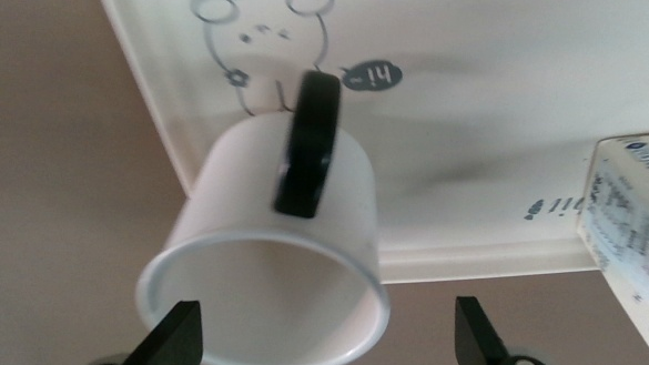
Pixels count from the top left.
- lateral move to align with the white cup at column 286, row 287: left by 26 millimeters
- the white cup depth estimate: 217 millimeters
